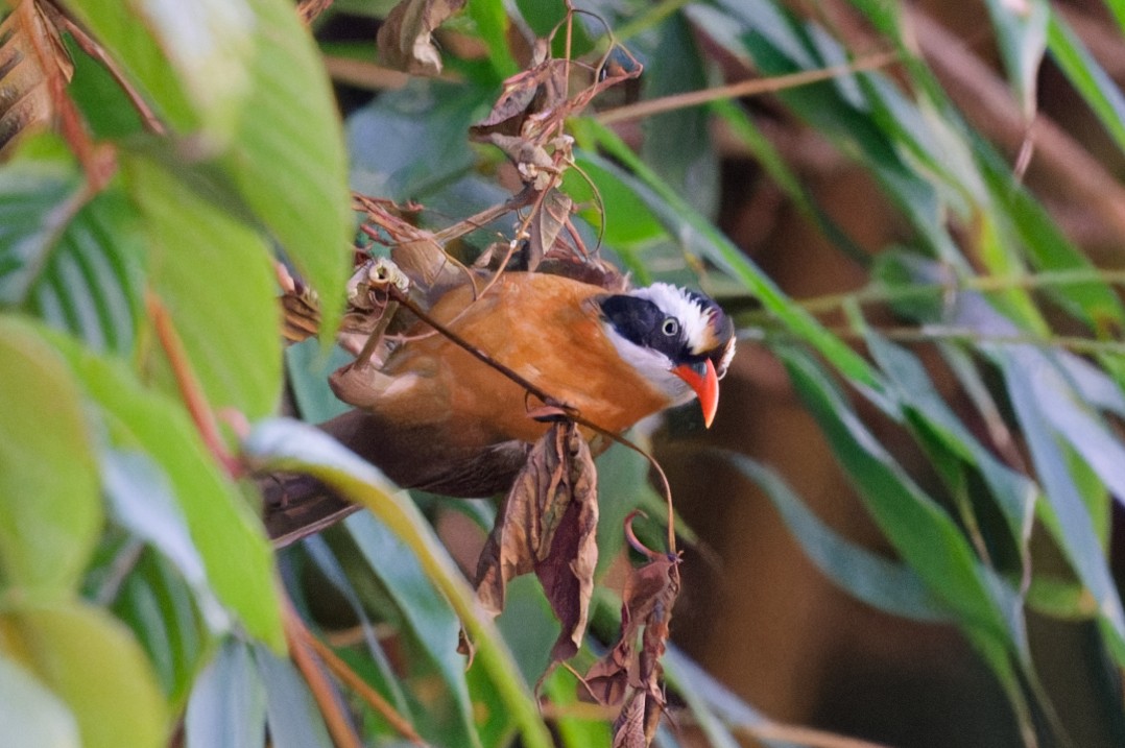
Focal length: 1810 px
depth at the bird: 65.7 centimetres
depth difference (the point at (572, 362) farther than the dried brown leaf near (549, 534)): 12.9 centimetres
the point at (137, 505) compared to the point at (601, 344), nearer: the point at (137, 505)
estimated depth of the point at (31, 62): 50.0 centimetres
